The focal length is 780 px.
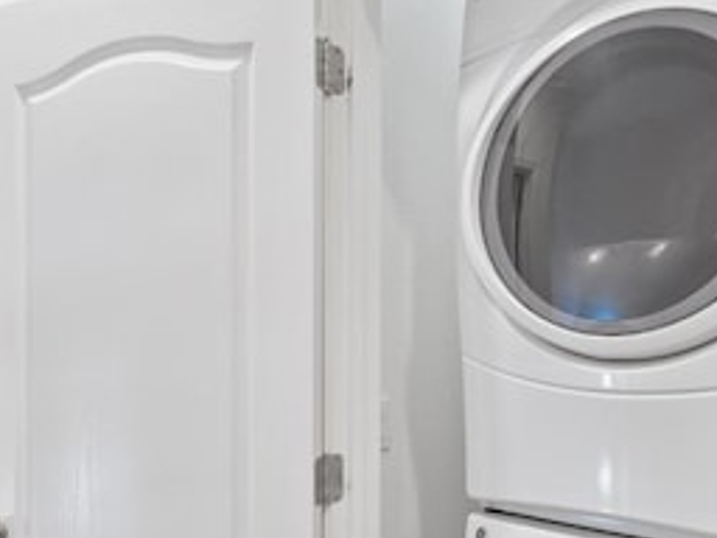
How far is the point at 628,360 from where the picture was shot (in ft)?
3.73

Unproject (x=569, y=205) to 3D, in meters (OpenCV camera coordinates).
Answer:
(0.34, -0.09, 1.31)

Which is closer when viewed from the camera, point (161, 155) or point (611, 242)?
point (611, 242)

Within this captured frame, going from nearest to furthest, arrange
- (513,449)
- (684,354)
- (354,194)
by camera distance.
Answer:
(684,354) < (513,449) < (354,194)

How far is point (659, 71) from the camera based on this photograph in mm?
1219

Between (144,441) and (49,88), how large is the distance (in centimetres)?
78

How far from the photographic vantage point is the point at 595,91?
4.26 ft

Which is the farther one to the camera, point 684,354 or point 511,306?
point 511,306

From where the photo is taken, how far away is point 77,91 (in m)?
1.65

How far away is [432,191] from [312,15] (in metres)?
0.60

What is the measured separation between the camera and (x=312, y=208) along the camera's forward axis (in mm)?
1423

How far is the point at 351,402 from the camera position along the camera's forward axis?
4.80ft

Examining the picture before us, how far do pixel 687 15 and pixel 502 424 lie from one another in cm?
66

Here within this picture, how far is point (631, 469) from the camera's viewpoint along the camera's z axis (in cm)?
111

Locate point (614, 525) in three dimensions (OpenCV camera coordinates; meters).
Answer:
(0.38, 0.39, 1.15)

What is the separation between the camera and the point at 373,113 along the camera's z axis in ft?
5.14

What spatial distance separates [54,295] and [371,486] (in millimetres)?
762

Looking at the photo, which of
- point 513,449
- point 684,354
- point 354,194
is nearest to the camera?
point 684,354

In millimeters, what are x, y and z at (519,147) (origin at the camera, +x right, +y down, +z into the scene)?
(271, -198, 1382)

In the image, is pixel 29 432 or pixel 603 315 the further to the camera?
pixel 29 432

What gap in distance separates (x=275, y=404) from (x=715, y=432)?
2.37 feet

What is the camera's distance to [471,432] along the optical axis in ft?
4.52

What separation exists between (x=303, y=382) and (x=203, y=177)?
1.43 ft
